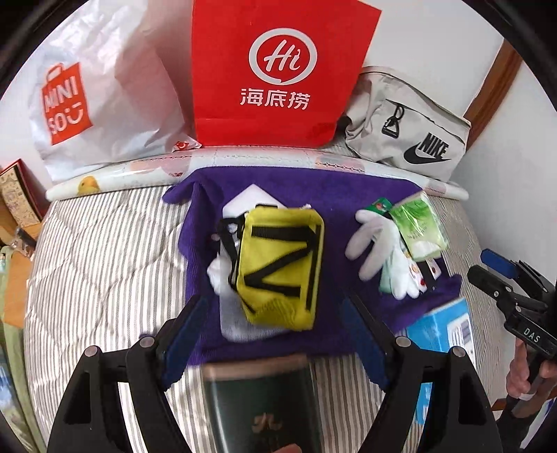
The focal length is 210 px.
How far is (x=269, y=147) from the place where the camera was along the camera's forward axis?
282 millimetres

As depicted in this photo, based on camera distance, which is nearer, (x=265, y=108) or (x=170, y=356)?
(x=170, y=356)

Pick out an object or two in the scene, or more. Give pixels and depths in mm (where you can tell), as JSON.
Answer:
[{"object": "striped bed", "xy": [104, 257], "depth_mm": 198}, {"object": "yellow pouch", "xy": [279, 268], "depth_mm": 179}, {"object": "purple towel", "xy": [334, 188], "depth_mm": 283}, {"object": "dark green box", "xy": [261, 408], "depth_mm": 115}, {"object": "white bag", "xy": [100, 94]}]

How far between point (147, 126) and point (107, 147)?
60mm

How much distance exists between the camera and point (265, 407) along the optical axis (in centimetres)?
11.5

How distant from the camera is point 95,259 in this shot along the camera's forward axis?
19.4 cm

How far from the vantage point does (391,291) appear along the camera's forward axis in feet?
0.744

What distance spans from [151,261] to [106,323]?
92mm

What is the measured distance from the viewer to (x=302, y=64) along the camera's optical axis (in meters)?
0.202

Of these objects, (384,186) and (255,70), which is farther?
(384,186)

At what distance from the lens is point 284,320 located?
0.538 ft

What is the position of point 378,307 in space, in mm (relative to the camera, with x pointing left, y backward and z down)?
(-121, -221, 77)

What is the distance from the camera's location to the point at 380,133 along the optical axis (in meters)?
0.298

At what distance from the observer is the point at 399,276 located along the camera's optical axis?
223 millimetres

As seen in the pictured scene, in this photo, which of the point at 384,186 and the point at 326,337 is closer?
the point at 326,337

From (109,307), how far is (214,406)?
0.160 meters

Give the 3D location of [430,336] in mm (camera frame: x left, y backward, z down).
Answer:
(-175, -177, 107)

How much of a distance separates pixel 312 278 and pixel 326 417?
156mm
